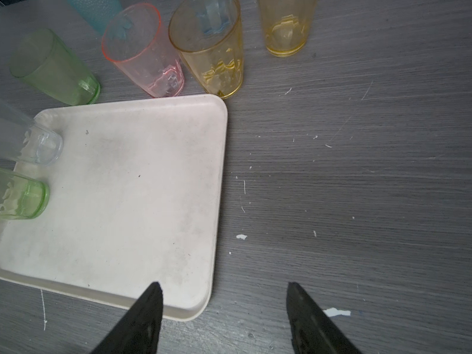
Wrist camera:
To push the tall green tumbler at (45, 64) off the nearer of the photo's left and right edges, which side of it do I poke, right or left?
Right
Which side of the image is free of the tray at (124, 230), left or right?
Right
